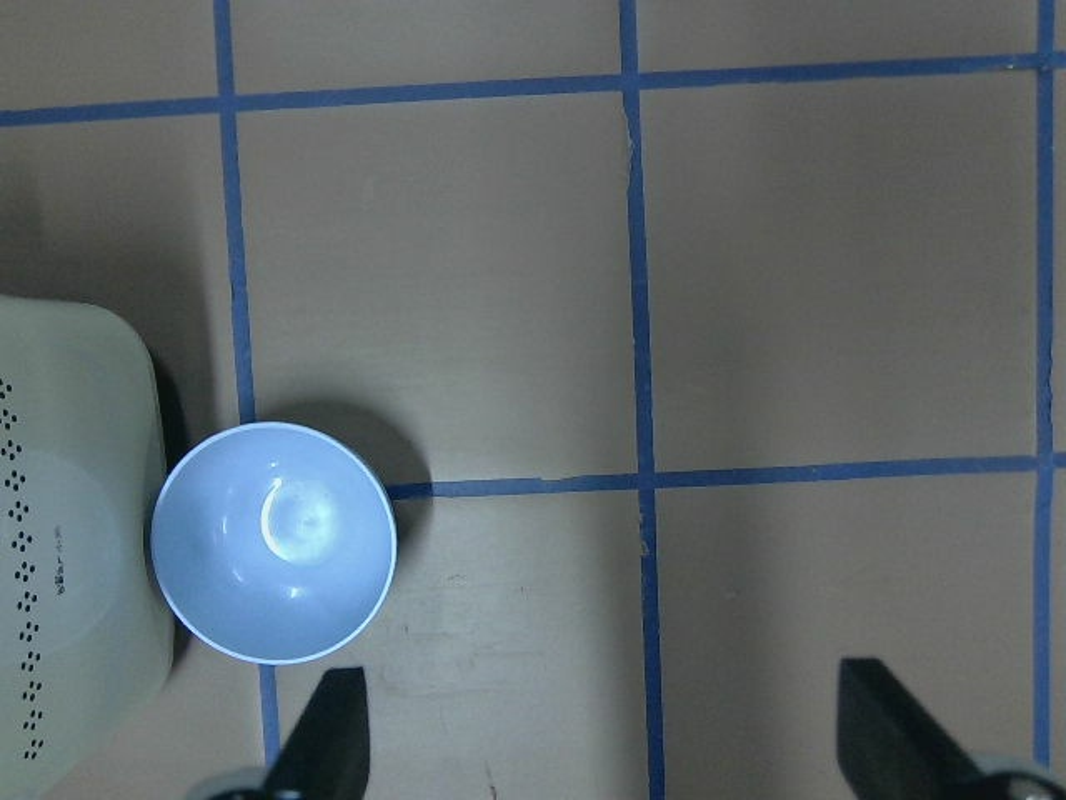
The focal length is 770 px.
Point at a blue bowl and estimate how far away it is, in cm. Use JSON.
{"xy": [272, 520], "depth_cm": 47.2}
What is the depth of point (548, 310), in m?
0.464
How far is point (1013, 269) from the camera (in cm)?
45.7
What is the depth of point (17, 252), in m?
0.466
